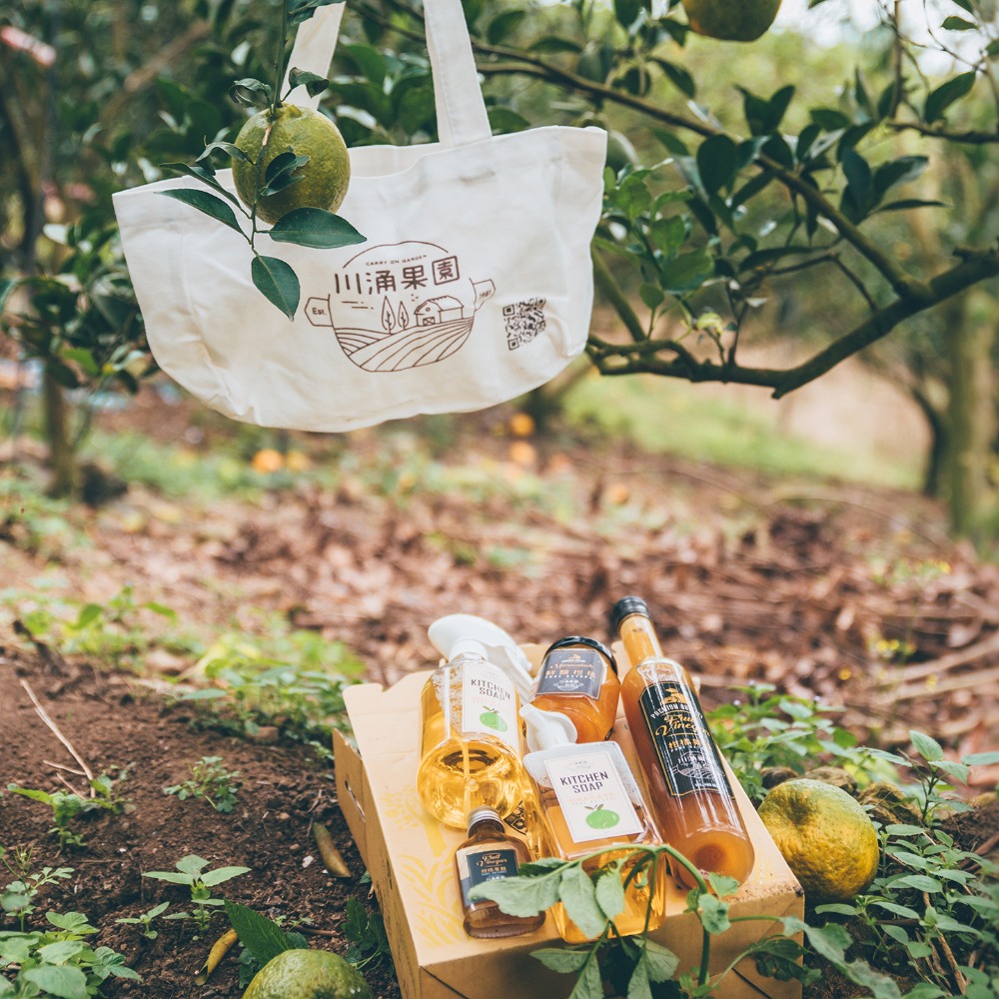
Physically, the soap bottle with white label at 594,818 is about 18.8 centimeters in length.
To fit around the soap bottle with white label at 594,818, the fingers should spread 7.8 centimeters.
The estimated width of the small glass bottle at 678,754 is 5.8 centimeters.
In reality, the soap dispenser pump at 473,720 is 7.7 centimeters wide.
The distance from the camera to the small glass bottle at 678,754 is 103.2 centimeters.
